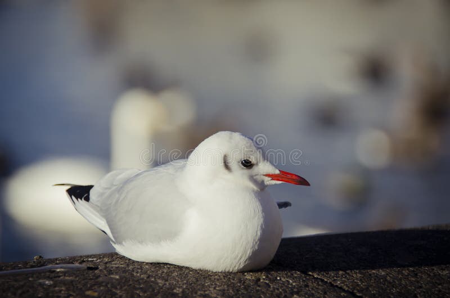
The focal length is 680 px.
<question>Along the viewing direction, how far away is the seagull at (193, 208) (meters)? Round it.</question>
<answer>0.85 meters</answer>
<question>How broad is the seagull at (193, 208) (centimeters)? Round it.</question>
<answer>14 centimeters</answer>
